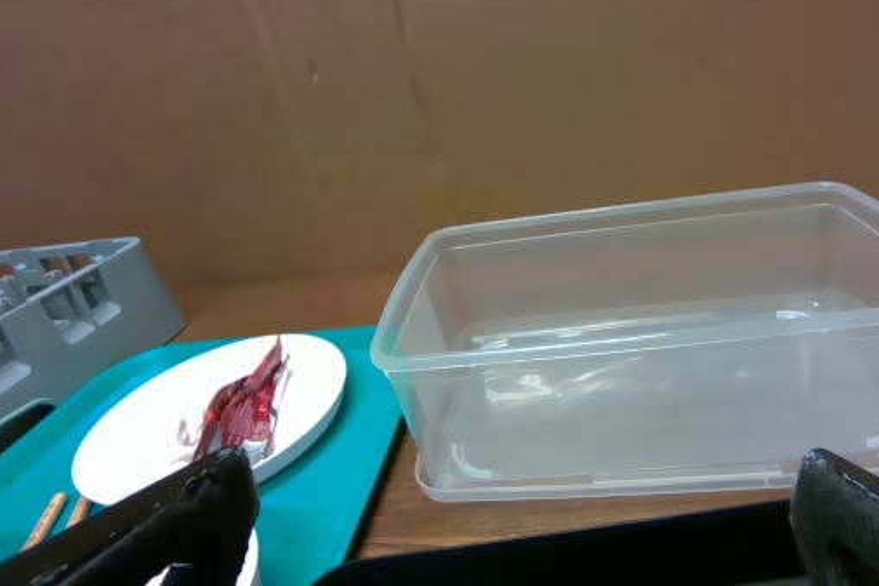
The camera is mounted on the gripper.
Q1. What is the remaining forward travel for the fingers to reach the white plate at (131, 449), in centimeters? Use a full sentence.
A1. Along the tool axis, the white plate at (131, 449) sits beyond the tool tip by 23.0 centimeters.

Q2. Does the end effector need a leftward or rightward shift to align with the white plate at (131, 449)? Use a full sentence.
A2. Compared with the jaws, the white plate at (131, 449) is off to the left.

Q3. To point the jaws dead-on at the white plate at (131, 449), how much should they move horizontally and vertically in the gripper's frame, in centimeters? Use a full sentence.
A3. Aligning the claw with the white plate at (131, 449) in the end effector's frame takes 27.5 centimeters left and 20.5 centimeters down.

